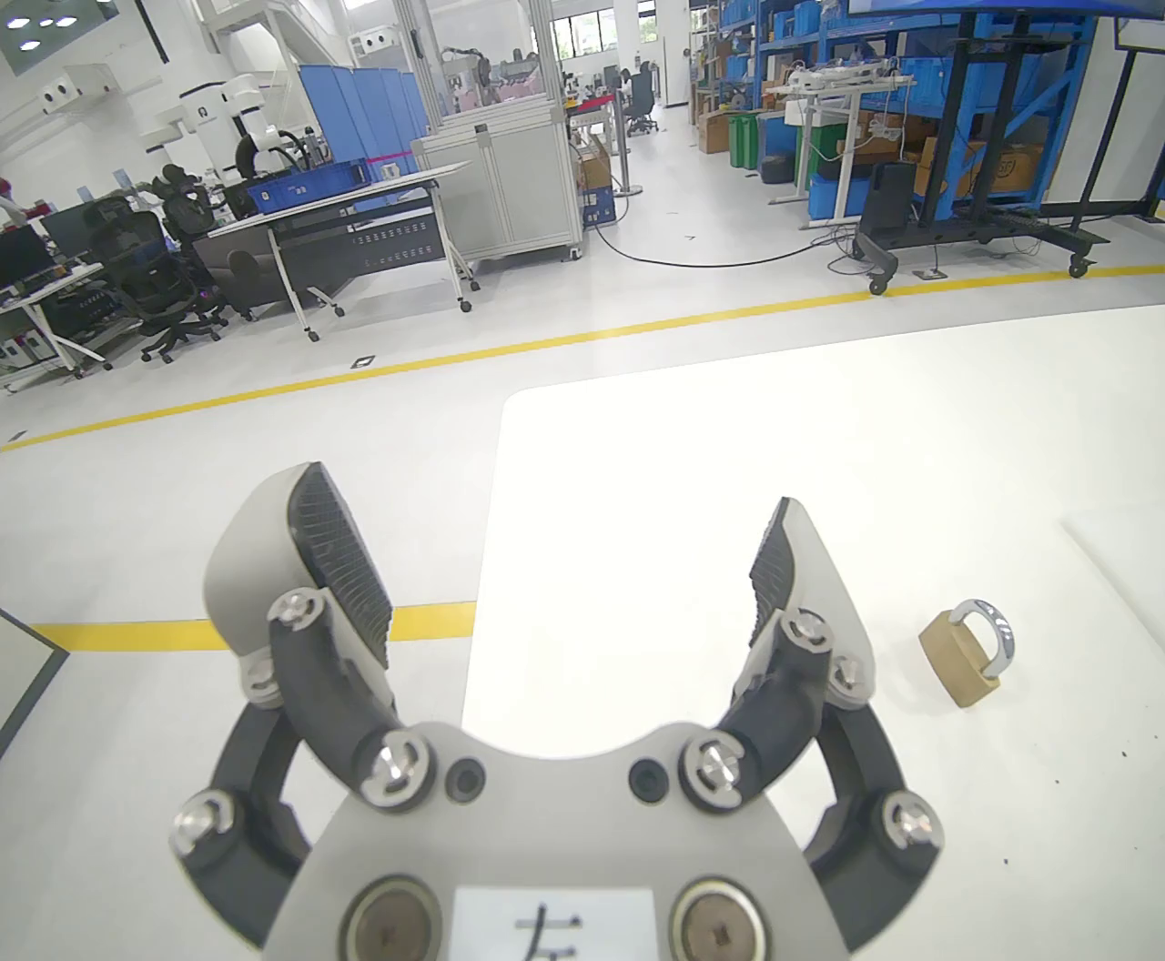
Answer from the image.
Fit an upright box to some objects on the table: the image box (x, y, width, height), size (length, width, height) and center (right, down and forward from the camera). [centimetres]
- brass padlock: [919, 600, 96, 108]; [4.3, 2.0, 6.0]; [21.0, 9.2, 23.0] cm

